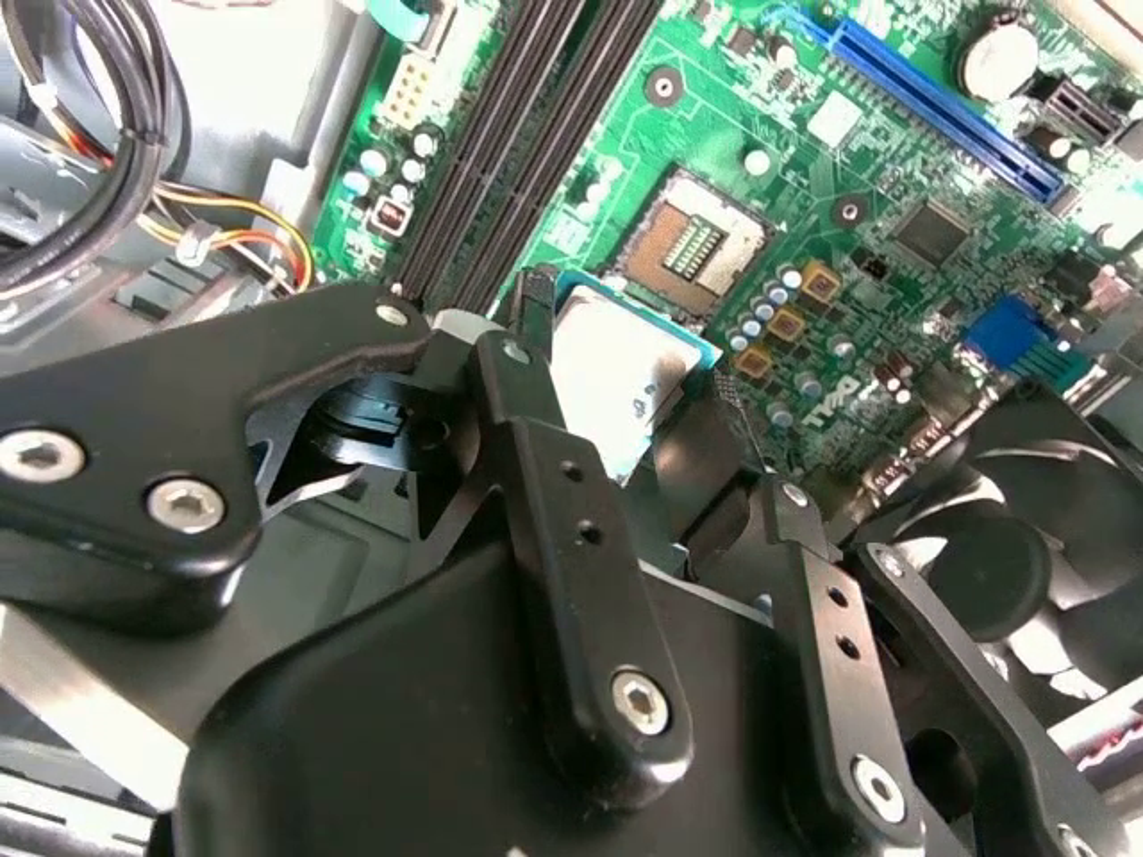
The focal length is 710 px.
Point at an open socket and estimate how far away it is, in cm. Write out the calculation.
Pixel: (699, 241)
Edge pixels: (662, 296), (726, 195)
Size in the image = √((726 - 662)² + (296 - 195)²) = 120 px
True size ≈ 4.0 cm
Distance from the camera = focal length · true size / size in the image = 710 · 4.0 / 120 = 23.7 cm
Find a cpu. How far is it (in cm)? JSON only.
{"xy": [617, 368], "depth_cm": 14.9}
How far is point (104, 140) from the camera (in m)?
0.233
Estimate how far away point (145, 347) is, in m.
0.077
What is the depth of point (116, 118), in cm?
21.9
